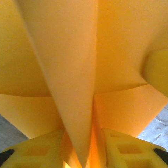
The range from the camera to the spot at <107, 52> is 3.2 in.
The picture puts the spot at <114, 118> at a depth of 3.7 in.
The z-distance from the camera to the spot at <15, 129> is 3.1 in.
